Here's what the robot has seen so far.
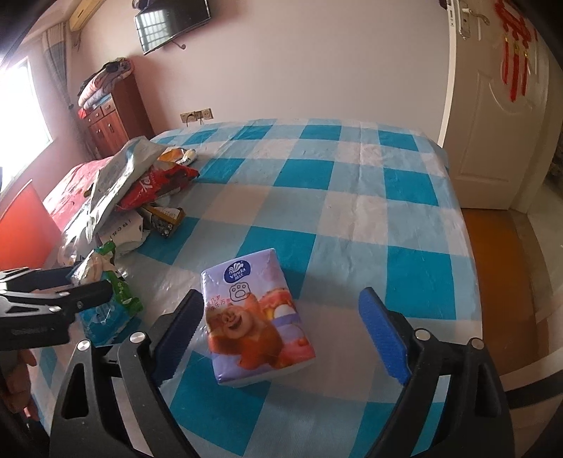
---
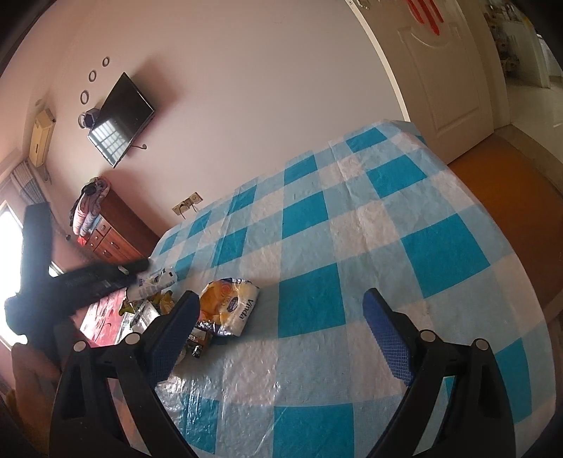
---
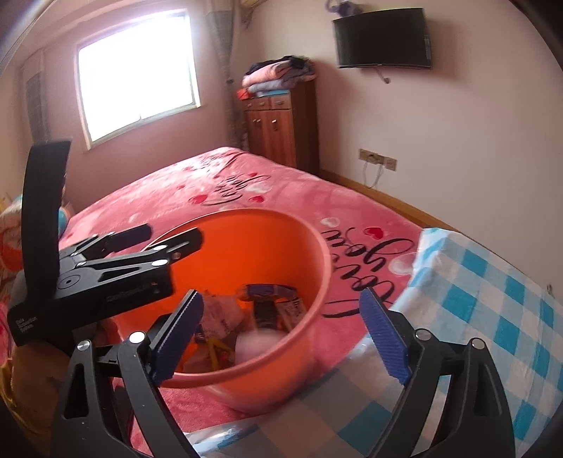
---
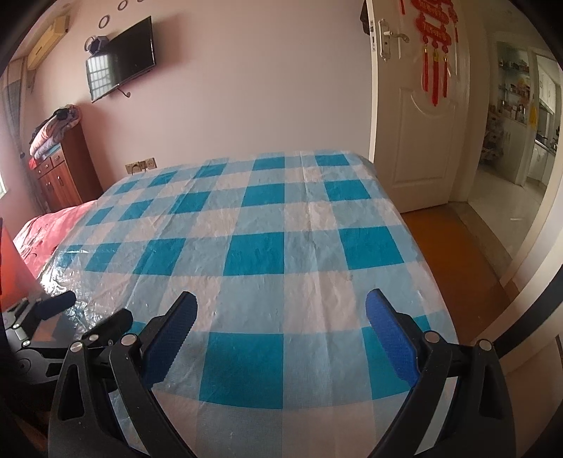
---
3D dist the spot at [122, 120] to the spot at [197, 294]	1811 millimeters
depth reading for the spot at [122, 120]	1176 millimeters
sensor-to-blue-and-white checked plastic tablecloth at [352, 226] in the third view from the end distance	194 millimeters
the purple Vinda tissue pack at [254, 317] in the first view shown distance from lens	106 millimeters
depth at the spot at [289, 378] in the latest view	118 millimeters
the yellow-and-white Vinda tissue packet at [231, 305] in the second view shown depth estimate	196 millimeters
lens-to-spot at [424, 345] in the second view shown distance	62 millimeters
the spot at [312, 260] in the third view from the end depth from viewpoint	194 millimeters
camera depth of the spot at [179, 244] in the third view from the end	405 millimeters
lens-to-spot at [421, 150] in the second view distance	203 millimeters
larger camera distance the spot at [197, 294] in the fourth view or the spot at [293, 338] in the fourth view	The spot at [197, 294] in the fourth view
